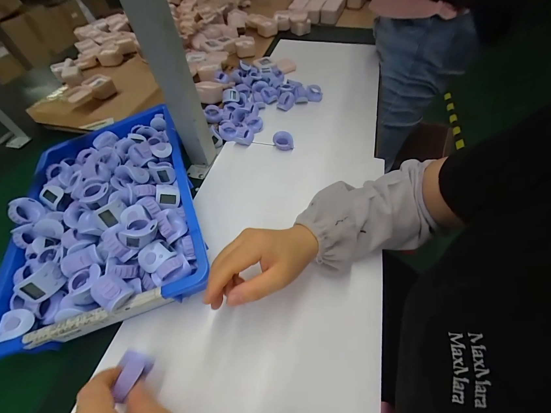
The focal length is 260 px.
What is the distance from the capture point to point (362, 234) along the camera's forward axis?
31.6cm

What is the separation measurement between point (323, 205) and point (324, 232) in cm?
3.9

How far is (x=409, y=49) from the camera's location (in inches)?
23.51

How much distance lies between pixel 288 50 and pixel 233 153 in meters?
0.516

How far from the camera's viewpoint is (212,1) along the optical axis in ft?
4.040

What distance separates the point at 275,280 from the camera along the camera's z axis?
25.3 cm

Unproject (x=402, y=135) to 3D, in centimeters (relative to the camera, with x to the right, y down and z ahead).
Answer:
(35.4, -19.9, 71.6)

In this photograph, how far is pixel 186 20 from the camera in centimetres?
90.5

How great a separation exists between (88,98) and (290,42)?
0.587m

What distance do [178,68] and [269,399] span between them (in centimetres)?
42.6

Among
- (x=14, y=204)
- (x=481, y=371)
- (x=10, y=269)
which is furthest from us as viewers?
(x=14, y=204)

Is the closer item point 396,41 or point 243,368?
point 243,368

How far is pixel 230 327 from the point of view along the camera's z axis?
1.050 ft

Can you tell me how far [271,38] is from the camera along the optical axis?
81.6cm

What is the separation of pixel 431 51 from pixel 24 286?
2.645 ft

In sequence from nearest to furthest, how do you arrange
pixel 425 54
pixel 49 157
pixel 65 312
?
pixel 65 312 → pixel 49 157 → pixel 425 54

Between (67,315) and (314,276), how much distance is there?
279 mm

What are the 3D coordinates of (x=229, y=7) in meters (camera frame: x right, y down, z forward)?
(-0.172, -0.749, 0.966)

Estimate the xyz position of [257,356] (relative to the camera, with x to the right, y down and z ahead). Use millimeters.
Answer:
(-21, 179, 305)

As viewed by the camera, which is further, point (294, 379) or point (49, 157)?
point (49, 157)

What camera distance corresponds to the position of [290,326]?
0.323 meters

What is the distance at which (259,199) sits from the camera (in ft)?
1.789

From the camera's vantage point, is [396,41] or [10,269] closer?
[10,269]
